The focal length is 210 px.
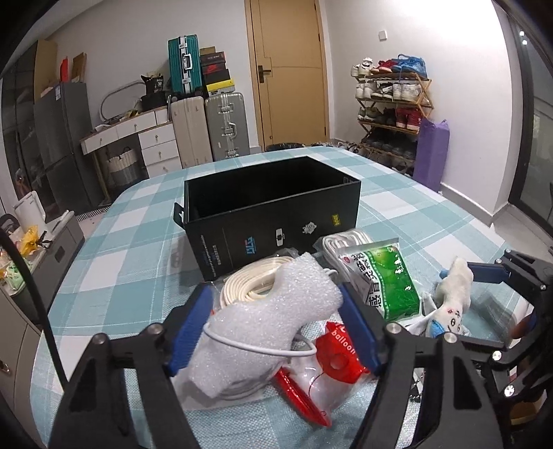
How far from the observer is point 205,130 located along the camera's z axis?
165.6 cm

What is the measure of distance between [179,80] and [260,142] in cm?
120.2

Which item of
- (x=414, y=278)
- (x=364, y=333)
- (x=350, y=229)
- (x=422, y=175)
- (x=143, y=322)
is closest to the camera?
(x=364, y=333)

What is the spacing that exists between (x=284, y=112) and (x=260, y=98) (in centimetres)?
33.5

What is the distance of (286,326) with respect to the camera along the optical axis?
0.099 meters

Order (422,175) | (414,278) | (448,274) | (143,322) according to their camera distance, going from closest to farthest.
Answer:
1. (448,274)
2. (143,322)
3. (414,278)
4. (422,175)

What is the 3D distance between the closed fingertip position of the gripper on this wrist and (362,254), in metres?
0.075

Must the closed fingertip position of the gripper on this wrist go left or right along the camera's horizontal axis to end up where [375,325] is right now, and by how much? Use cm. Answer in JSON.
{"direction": "right", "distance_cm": 3.9}

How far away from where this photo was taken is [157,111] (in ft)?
4.709

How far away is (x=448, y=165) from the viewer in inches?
43.25

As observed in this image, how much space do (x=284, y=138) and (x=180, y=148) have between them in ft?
4.127

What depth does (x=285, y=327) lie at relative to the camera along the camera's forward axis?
9.8cm

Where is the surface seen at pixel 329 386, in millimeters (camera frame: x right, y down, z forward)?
(30, 89, 93)

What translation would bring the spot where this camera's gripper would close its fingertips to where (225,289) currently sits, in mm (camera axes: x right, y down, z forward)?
(-43, 16, 43)

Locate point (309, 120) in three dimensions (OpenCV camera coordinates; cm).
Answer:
(42.0, -135.2, 235.4)

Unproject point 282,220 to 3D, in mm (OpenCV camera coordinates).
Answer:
(6, -8, 186)

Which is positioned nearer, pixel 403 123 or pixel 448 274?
pixel 448 274

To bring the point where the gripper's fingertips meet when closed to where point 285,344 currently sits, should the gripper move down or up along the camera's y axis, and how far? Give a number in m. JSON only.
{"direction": "down", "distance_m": 0.022}

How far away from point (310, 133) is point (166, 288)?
265.7 centimetres

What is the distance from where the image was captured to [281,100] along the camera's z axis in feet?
6.968

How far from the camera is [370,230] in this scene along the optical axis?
0.839ft

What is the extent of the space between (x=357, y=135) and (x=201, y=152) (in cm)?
164.8

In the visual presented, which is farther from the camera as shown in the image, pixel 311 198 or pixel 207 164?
pixel 207 164

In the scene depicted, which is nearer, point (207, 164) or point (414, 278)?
point (414, 278)

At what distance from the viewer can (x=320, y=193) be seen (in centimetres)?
18.7

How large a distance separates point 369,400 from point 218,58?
2.258 m

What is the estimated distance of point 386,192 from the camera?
348mm
